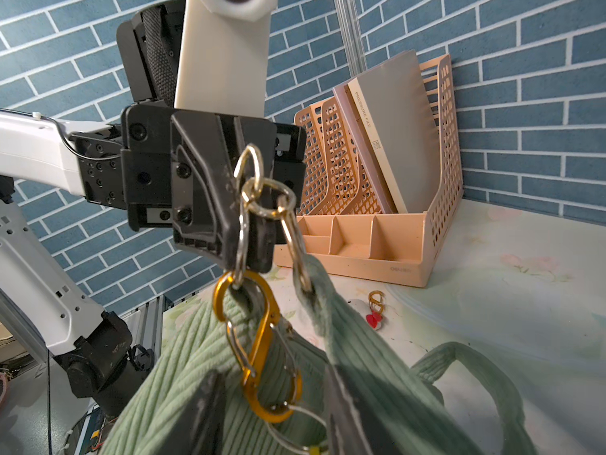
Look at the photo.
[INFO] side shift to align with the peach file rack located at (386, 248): 208 mm to the right.
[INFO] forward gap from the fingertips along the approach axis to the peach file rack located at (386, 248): 354 mm.
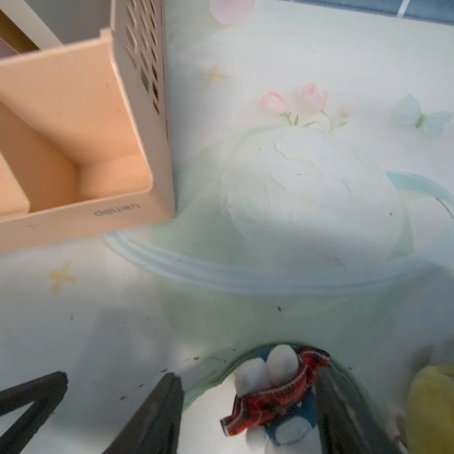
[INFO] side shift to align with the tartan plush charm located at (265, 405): 11 mm to the right.
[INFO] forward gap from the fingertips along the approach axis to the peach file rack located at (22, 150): 100 mm.
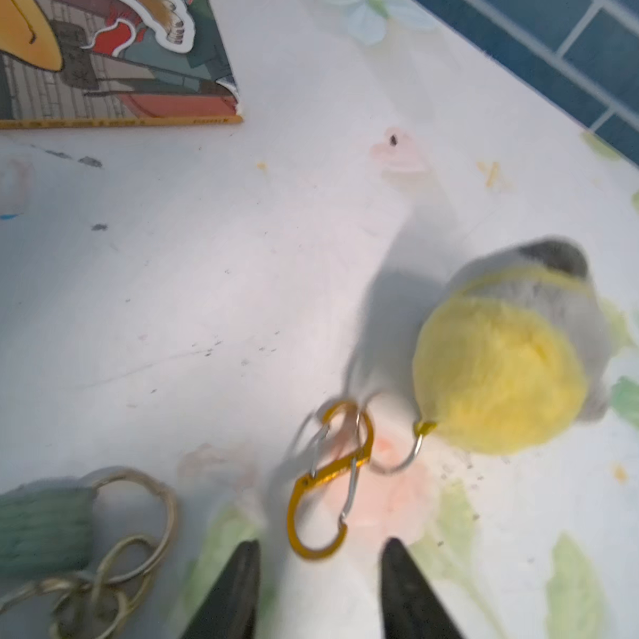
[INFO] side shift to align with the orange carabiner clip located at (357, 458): 14 mm to the right.
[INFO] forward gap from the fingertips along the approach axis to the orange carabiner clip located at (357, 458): 39 mm.
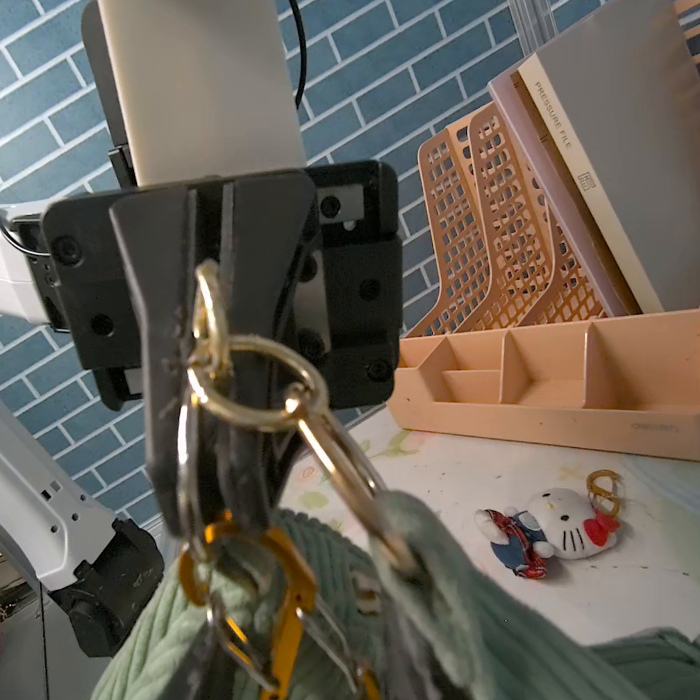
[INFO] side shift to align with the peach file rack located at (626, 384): 289 mm to the right.
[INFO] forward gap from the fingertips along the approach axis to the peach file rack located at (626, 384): 306 mm.
